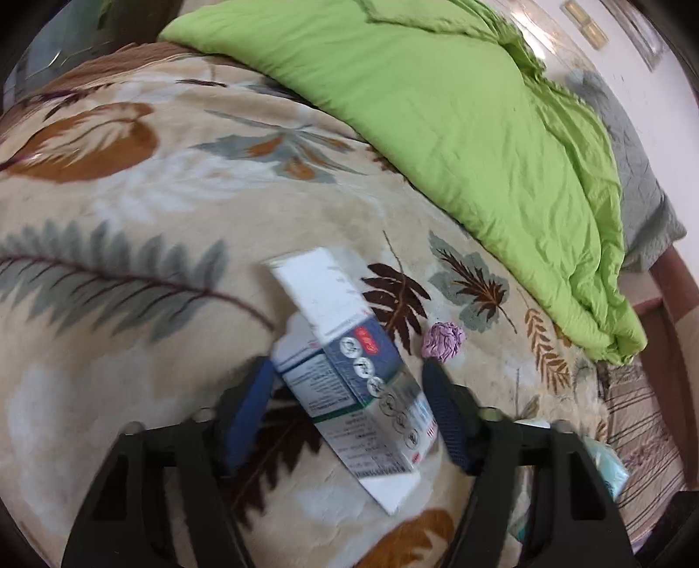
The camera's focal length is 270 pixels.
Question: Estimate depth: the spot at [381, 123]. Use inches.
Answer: About 11.4 inches.

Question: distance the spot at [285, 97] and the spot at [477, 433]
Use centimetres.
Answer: About 37.4 centimetres.

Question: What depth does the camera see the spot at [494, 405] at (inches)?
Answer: About 7.7 inches.

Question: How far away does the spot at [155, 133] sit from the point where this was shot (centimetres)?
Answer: About 14.4 centimetres.

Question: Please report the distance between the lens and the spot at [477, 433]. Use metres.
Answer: About 0.069 metres.

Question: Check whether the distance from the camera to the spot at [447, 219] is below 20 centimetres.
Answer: No.

